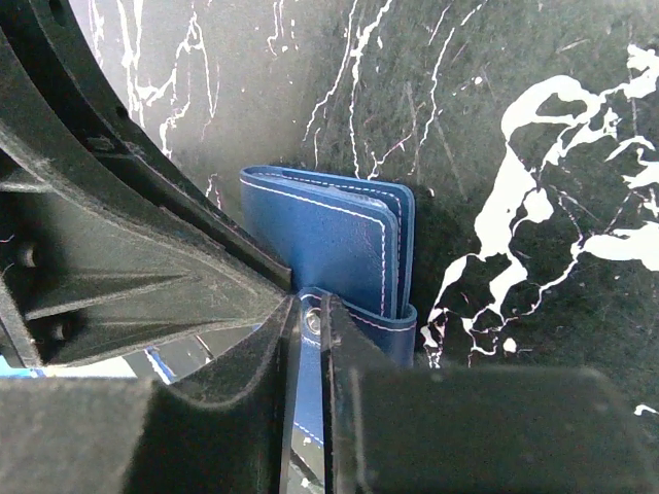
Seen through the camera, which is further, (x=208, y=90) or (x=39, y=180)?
(x=208, y=90)

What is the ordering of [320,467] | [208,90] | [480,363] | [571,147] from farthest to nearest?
[320,467] → [208,90] → [480,363] → [571,147]

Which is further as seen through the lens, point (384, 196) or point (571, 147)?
point (384, 196)

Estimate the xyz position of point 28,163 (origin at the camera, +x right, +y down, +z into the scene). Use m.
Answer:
(-0.068, -0.019, 0.100)

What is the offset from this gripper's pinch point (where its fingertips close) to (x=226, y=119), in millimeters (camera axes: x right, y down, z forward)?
(-38, -74, 43)

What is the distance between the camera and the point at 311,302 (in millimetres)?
158

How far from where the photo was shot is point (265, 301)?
152 millimetres

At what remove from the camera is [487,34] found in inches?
4.34

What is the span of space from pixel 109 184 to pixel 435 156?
0.09 m

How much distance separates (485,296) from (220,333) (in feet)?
0.58

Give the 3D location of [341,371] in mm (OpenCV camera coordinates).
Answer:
(2, 23, 81)

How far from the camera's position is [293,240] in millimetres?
159

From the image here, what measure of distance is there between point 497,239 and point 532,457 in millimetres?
102

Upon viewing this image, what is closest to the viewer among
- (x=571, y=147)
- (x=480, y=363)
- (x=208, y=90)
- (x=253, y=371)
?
(x=253, y=371)

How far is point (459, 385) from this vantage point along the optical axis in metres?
0.03

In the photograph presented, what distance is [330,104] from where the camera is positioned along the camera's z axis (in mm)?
151

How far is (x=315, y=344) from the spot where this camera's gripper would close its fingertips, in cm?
2.1

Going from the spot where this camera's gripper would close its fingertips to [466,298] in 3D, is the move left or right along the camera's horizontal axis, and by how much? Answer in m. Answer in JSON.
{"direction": "right", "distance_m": 0.049}

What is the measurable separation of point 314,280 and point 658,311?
9.9 cm

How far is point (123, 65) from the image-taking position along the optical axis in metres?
0.24

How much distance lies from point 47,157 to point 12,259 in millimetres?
34

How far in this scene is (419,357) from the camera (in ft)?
0.52

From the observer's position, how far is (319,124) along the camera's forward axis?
0.16 m

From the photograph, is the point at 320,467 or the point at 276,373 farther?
the point at 320,467

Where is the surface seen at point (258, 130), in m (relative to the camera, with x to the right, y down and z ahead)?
(-0.028, -0.047, 0.180)

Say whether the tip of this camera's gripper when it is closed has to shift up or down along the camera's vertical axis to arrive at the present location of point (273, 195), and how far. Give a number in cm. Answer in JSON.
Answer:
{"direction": "up", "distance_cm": 3.8}
